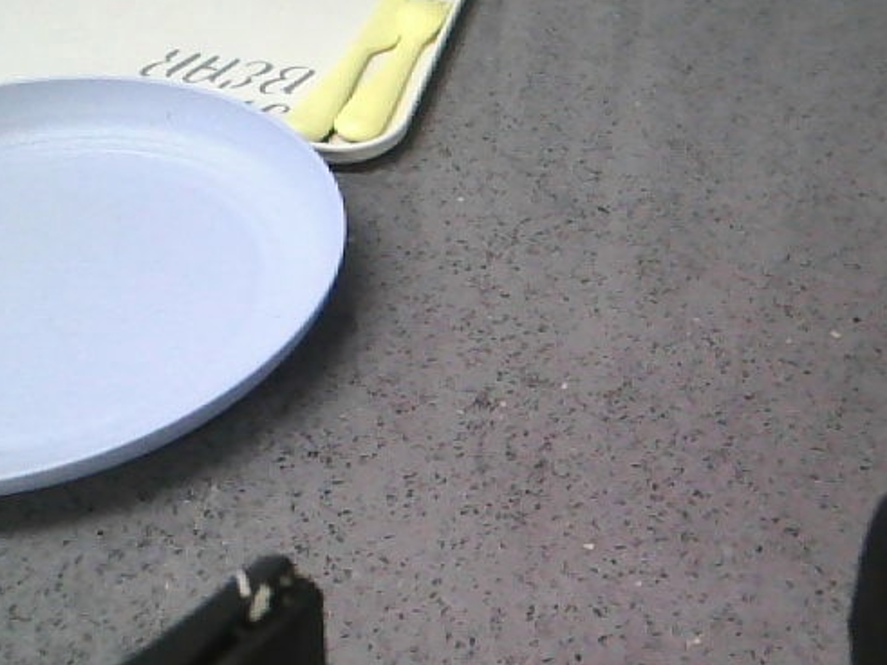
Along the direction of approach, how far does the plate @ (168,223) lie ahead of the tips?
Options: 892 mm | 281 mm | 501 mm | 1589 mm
281 mm
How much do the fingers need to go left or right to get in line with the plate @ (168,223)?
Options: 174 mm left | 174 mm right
174 mm left
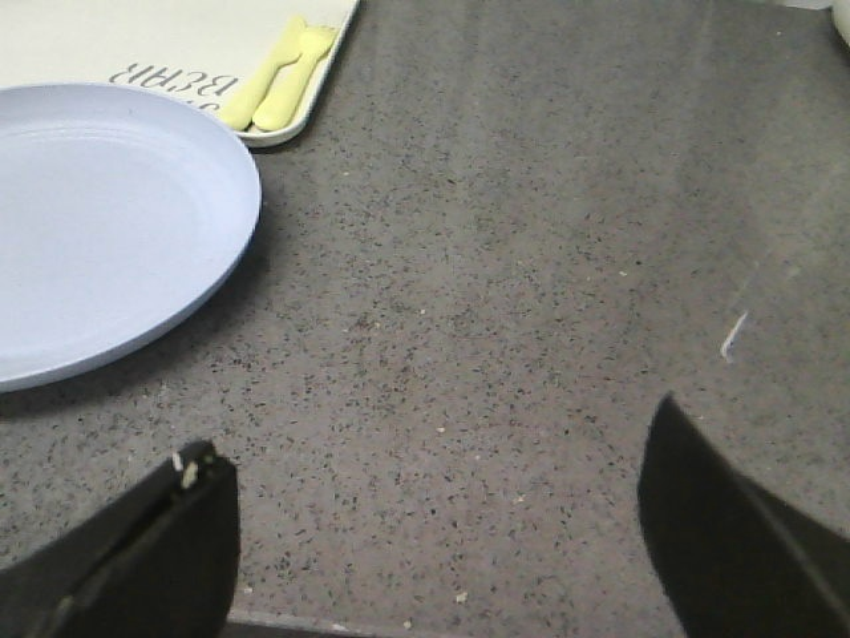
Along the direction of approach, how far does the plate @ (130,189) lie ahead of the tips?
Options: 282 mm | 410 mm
282 mm
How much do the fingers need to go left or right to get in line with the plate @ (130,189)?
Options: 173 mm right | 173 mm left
173 mm left
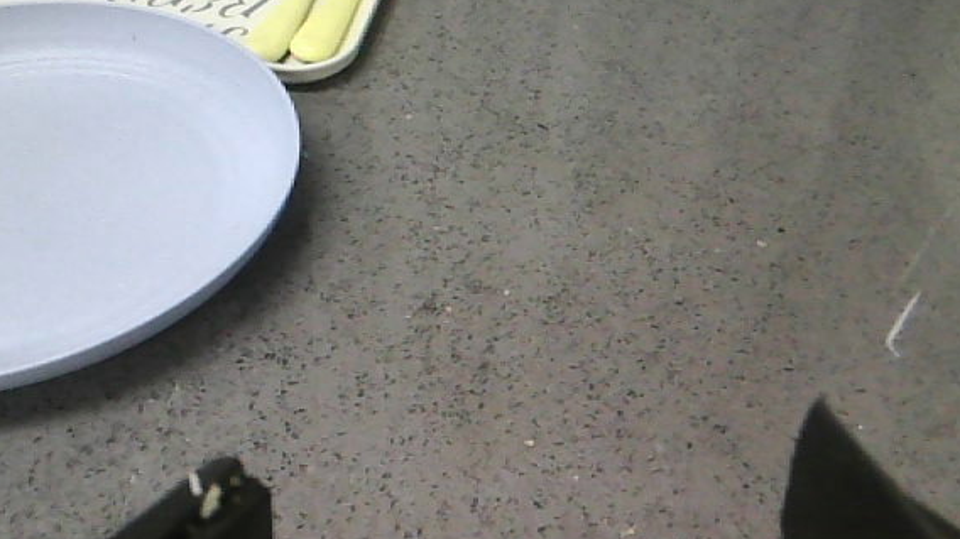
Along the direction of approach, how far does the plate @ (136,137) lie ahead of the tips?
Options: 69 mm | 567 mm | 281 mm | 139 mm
281 mm
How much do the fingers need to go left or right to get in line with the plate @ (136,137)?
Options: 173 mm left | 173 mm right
173 mm left
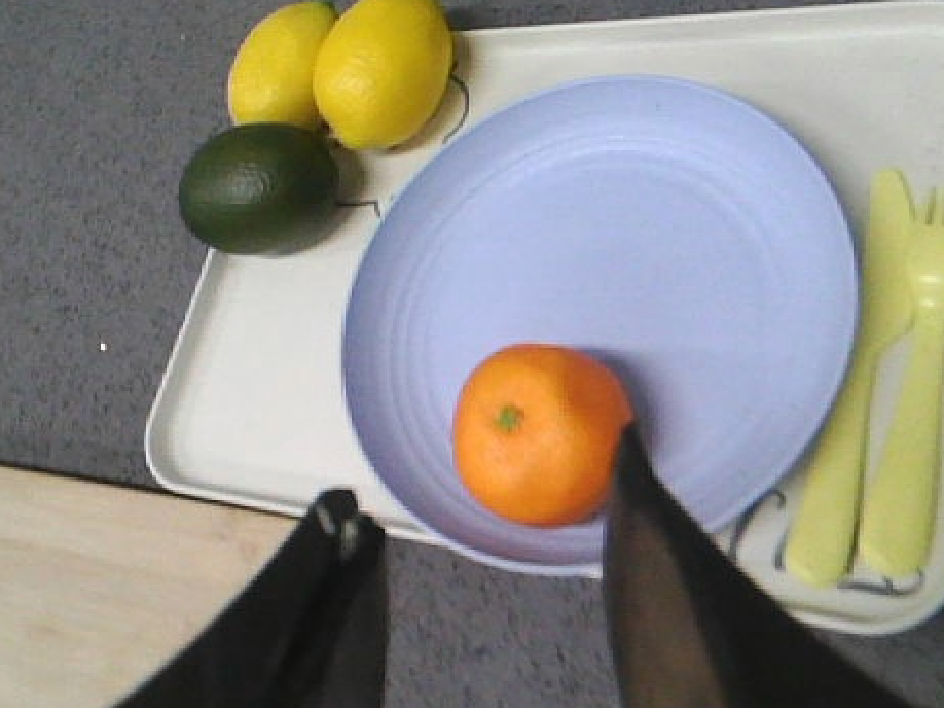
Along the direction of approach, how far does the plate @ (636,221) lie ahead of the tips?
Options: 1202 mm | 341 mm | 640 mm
341 mm
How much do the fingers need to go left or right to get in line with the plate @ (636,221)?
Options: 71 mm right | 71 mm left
71 mm right
